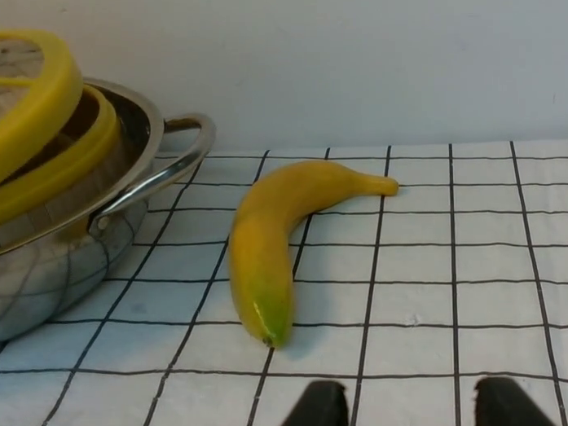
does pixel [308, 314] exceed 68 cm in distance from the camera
No
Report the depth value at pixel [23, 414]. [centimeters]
38.0 cm
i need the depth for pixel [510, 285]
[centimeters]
40.8 cm
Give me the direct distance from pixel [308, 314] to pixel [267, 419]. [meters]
0.079 m
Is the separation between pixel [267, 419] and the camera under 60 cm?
Yes
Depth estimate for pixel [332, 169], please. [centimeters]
51.0 cm
